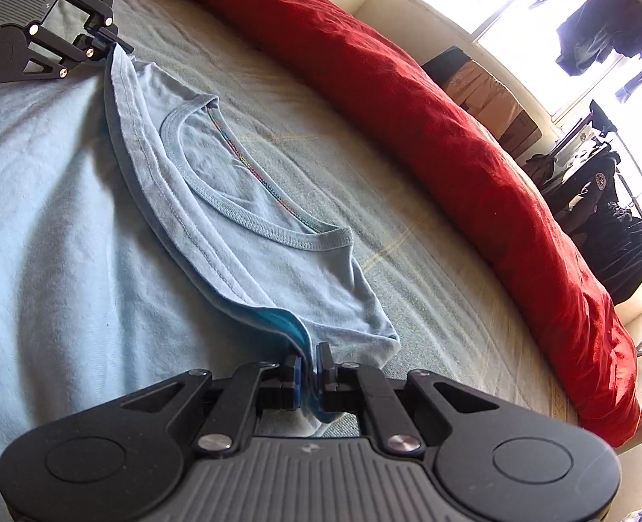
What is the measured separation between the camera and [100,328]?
10.6cm

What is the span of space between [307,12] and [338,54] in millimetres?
144

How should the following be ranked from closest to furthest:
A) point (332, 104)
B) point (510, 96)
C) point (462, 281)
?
point (462, 281)
point (332, 104)
point (510, 96)

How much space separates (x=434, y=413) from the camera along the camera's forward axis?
0.220ft

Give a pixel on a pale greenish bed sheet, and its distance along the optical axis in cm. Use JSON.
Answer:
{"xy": [407, 257], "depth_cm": 31.6}

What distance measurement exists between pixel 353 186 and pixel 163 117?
0.209 metres

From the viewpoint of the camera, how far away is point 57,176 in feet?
0.408

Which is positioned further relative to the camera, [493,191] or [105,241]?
[493,191]

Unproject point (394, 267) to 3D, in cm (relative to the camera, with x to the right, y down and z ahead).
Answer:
(6.8, 0.5, 29.0)

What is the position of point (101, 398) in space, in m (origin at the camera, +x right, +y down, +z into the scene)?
(-0.082, 0.050, 0.089)

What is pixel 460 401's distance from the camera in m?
0.074

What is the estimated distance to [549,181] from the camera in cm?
130.7

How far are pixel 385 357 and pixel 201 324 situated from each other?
4.62 inches

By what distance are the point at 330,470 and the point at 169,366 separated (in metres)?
0.094

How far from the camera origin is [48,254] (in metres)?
0.105

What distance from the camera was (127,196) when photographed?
0.492 feet

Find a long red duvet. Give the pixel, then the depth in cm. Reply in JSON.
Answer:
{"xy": [471, 146], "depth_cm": 43.3}

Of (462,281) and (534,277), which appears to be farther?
(534,277)

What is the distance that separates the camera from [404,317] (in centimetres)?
24.9
